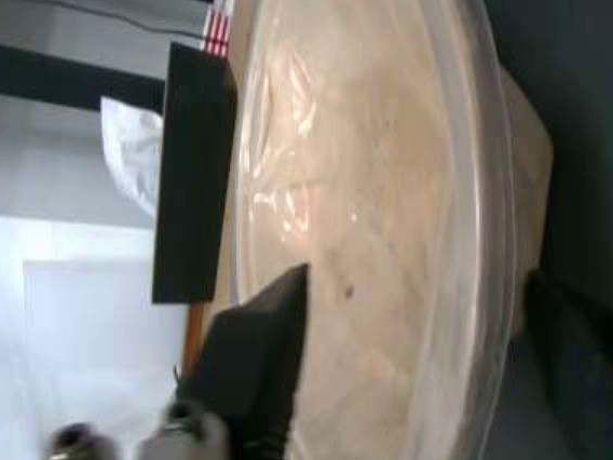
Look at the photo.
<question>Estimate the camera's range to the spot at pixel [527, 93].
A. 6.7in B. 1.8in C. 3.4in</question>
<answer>A. 6.7in</answer>
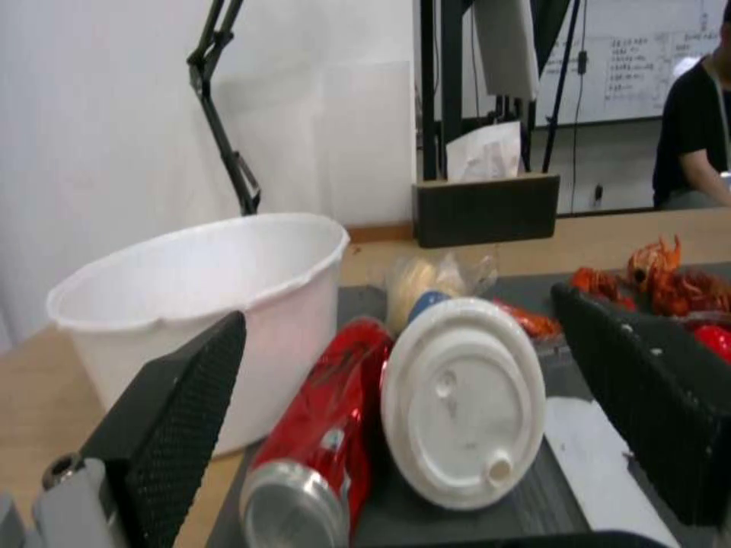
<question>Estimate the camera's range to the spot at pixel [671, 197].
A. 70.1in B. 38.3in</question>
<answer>A. 70.1in</answer>
